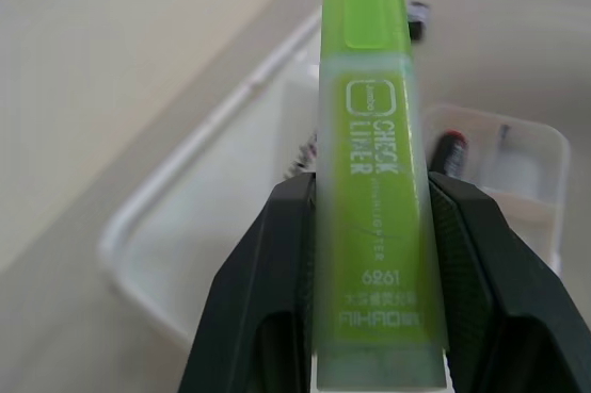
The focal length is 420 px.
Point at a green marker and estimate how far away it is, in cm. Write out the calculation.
Pixel: (376, 202)
Opposite edges: (317, 181), (428, 181)
Size in the image = 428 - 317 = 111 px
True size ≈ 2.3 cm
Distance = focal length × true size / size in the image = 420 × 2.3 / 111 = 8.7 cm
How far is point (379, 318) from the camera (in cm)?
7.4
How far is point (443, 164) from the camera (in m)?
0.230
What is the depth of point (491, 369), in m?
0.061
